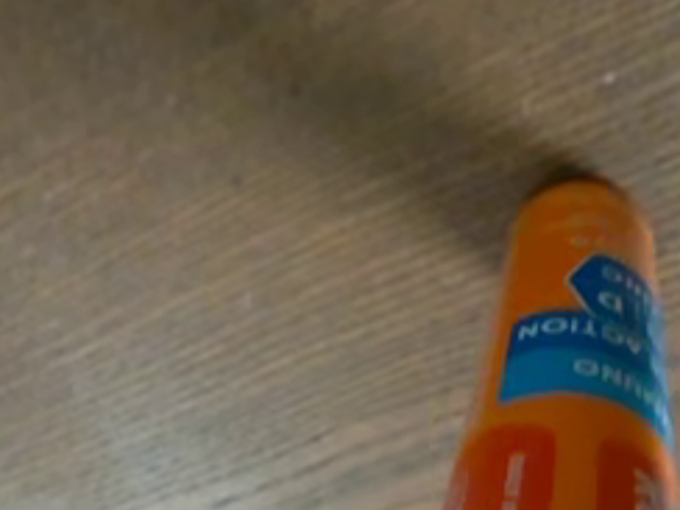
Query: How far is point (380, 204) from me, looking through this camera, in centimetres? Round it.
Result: approx. 18 centimetres
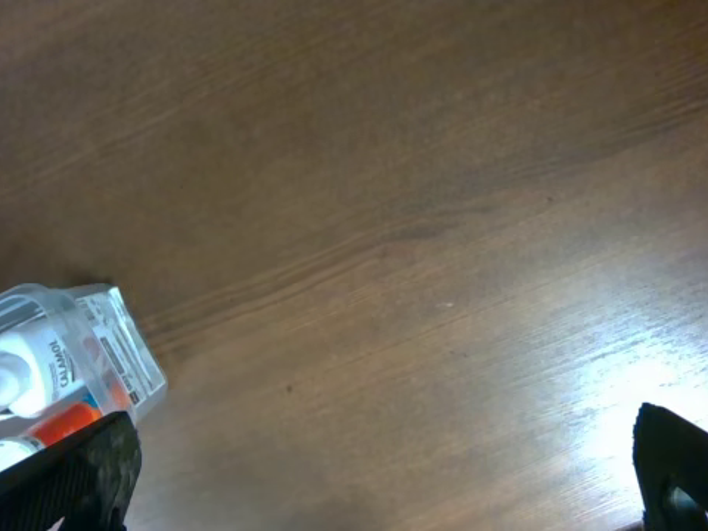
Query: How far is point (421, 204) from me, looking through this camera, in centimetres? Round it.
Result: approx. 39 centimetres
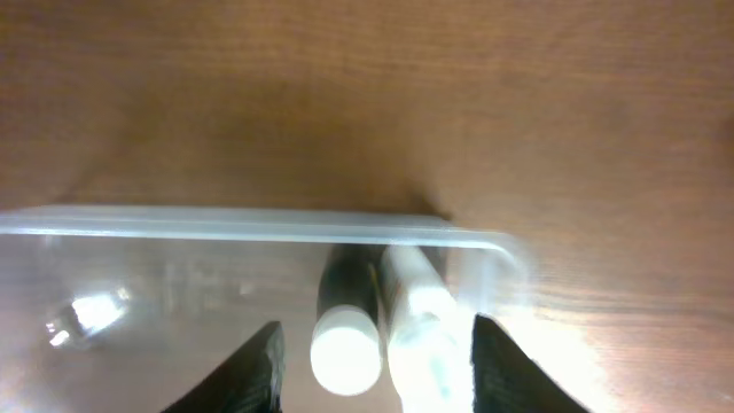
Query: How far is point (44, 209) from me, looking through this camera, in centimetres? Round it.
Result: approx. 26 centimetres
